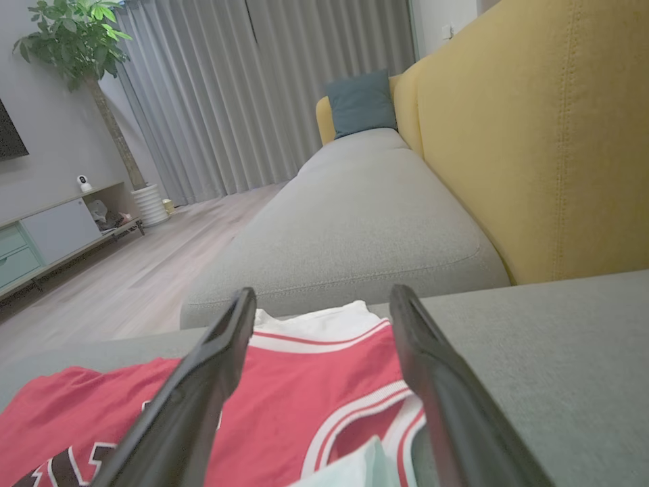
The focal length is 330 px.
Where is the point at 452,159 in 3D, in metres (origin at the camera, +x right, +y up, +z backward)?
(0.310, 0.201, -0.828)

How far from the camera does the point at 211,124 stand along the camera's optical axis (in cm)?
367.2

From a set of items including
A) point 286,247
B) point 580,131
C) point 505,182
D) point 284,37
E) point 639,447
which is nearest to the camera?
point 639,447

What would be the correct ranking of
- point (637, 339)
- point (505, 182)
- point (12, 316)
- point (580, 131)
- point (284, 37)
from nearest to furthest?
1. point (637, 339)
2. point (580, 131)
3. point (505, 182)
4. point (12, 316)
5. point (284, 37)

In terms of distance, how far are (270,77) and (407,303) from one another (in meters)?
3.776

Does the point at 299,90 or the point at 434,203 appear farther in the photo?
the point at 299,90

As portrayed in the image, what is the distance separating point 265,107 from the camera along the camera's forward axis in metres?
3.547

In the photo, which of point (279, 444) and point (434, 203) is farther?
point (434, 203)

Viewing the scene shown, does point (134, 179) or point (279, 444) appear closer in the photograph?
point (279, 444)

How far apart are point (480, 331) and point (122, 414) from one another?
294 mm

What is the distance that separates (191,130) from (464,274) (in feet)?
12.641

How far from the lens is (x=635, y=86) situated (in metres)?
0.323

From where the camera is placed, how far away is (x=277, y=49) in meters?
3.341

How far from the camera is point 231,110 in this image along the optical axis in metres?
3.594

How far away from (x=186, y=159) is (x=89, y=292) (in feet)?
7.622

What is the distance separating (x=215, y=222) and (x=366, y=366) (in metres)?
2.665

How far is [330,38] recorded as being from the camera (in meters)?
3.255

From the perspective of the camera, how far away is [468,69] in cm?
61.7

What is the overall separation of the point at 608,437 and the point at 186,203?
170.52 inches

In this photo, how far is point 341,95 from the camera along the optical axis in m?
2.589

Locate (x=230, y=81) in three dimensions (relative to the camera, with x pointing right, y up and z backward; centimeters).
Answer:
(-96.0, 164.2, -349.2)

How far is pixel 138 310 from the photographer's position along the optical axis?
1469mm

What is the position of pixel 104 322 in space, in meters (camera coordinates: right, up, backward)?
(-0.976, -0.351, -1.424)
